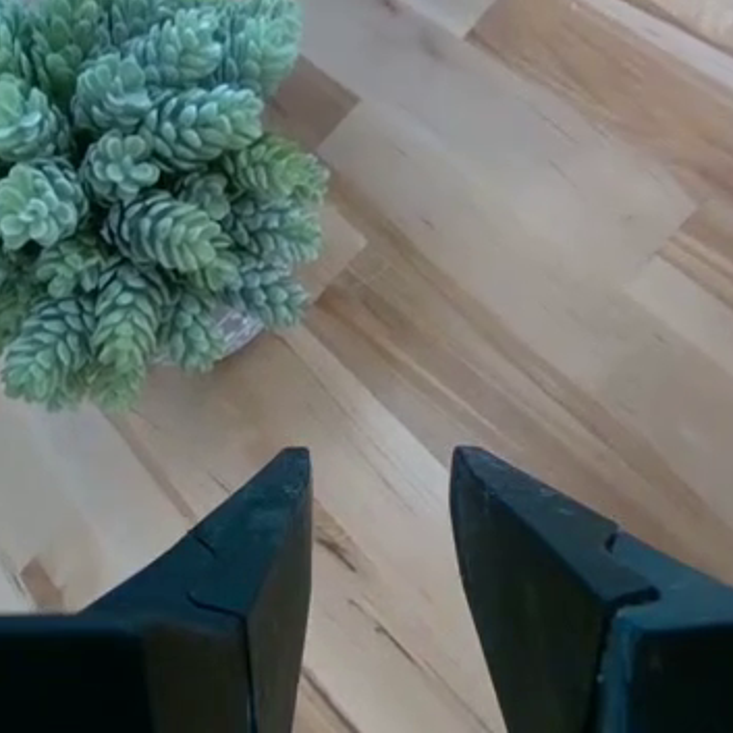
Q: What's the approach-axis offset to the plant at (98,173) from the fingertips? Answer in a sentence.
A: In the gripper's forward direction, the gap from the tips to the plant at (98,173) measures 8.5 cm.
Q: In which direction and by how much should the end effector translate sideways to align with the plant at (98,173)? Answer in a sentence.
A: Lining my fingers up with the plant at (98,173) takes a sideways move of 7.0 cm to the left.
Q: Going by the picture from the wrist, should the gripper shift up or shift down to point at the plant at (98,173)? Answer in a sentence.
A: In the camera picture, the jaws need to travel toward the plant at (98,173) by going up.
